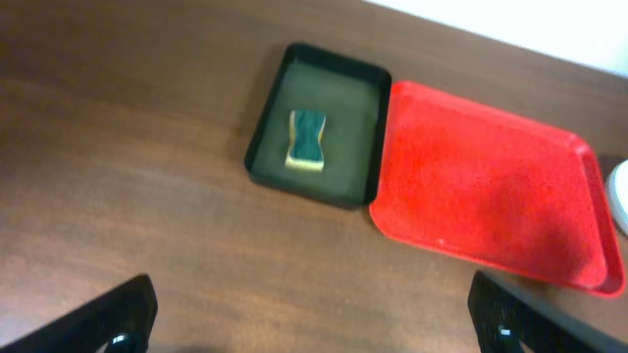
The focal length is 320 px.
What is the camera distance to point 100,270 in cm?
36.6

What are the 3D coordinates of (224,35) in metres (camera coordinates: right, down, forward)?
(-0.162, -0.253, 0.566)

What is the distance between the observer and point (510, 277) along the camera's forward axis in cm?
45.9

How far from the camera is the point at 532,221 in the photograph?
51.2cm

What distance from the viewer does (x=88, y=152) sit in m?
0.425

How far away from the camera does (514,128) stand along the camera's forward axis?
1.958 feet

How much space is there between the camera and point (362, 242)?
0.442 metres

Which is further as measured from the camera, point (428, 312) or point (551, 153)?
point (551, 153)

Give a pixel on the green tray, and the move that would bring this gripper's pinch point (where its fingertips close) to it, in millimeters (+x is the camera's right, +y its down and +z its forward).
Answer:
(338, 108), offset (39, -150, 441)

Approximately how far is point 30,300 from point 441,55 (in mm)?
754

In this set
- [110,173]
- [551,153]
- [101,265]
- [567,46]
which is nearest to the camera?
[101,265]

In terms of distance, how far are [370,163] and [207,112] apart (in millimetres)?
263

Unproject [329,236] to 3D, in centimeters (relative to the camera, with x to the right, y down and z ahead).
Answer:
(1.9, 8.1, 43.6)

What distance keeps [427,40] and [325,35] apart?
22.4 cm

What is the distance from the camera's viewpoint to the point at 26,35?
0.488 m

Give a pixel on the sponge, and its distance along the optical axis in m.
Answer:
(306,139), 0.464 m

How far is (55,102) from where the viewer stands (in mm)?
448

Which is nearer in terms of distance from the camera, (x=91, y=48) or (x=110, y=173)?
(x=110, y=173)

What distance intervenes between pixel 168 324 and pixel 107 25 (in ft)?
1.597
